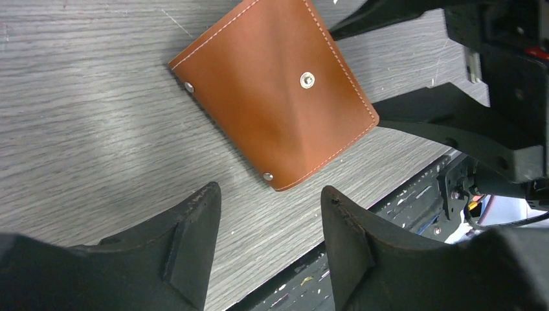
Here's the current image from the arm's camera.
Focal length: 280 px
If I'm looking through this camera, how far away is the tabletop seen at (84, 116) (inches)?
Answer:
In camera coordinates, the tabletop seen at (84, 116) has a depth of 5 in.
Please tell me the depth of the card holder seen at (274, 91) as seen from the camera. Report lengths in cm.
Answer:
Relative to the camera, the card holder seen at (274, 91) sits at a depth of 15 cm.
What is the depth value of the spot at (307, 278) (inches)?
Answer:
The estimated depth of the spot at (307, 278) from the camera is 9 in.
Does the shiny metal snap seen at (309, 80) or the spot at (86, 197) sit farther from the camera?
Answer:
As for the shiny metal snap seen at (309, 80) and the spot at (86, 197), the farther away is the shiny metal snap seen at (309, 80).
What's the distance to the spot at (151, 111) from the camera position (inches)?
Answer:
From the viewpoint of this photo, the spot at (151, 111) is 6 in away.
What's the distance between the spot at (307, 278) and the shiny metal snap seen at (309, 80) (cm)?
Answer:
The distance separating the spot at (307, 278) and the shiny metal snap seen at (309, 80) is roughly 16 cm.
